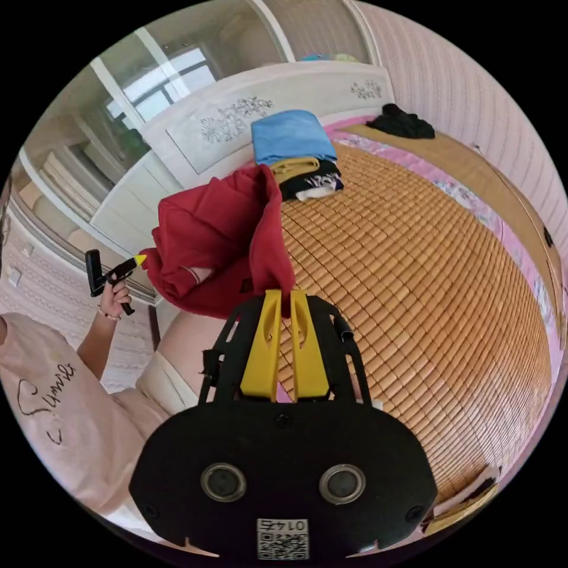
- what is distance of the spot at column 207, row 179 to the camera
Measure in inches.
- That's 31.6 in.
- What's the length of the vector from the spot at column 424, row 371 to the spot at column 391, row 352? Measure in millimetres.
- approx 95 mm
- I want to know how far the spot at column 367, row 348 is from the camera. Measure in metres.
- It's about 0.318 m away.
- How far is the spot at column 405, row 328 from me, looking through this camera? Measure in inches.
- 12.2 in from the camera.
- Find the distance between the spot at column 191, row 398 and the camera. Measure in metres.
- Roughly 0.310 m.
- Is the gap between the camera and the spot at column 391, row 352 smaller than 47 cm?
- Yes.
